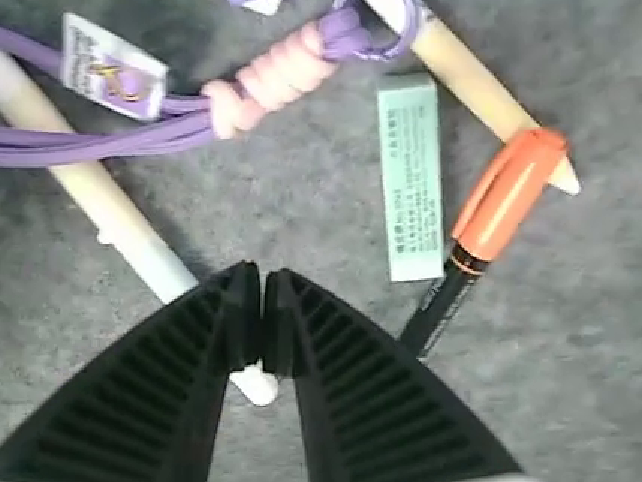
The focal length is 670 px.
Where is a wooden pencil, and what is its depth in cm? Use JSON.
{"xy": [467, 86], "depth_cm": 18.8}
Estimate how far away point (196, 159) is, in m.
0.206
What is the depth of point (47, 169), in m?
0.207
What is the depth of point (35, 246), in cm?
21.6
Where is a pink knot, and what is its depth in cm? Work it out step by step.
Position in the image: (274, 78)
Edges: (210, 117), (324, 50)
Size in the image = √((324 - 210)² + (117 - 50)²) = 132 px
True size ≈ 3.7 cm
Distance = focal length · true size / size in the image = 670 · 3.7 / 132 = 18.8 cm
